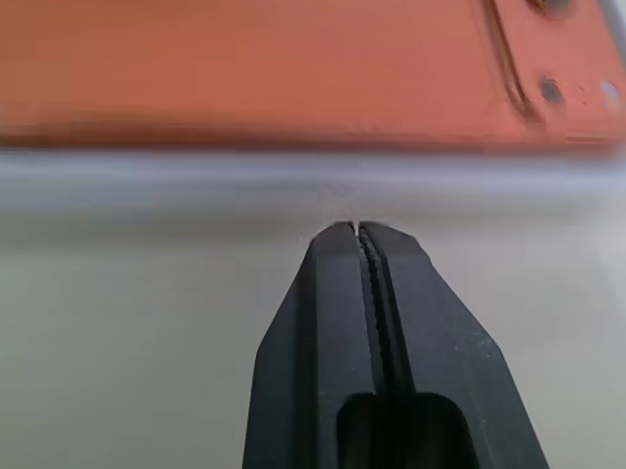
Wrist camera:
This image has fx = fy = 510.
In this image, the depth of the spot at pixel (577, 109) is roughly 15.0 cm.
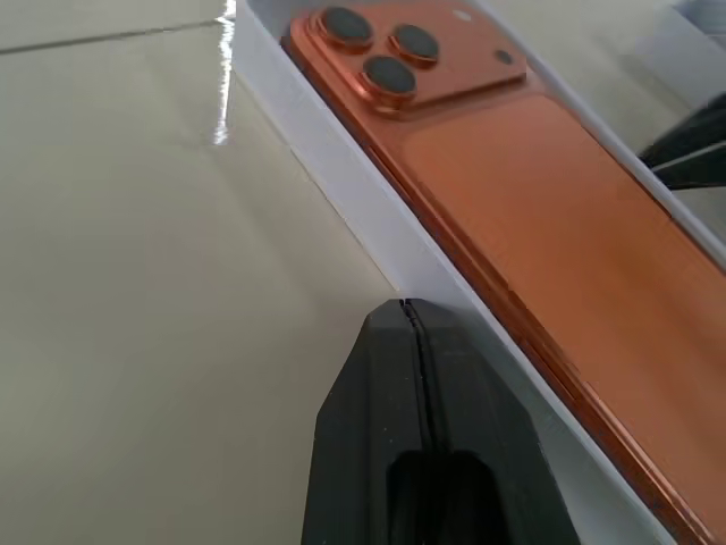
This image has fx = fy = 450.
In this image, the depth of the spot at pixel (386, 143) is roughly 10.1 cm.
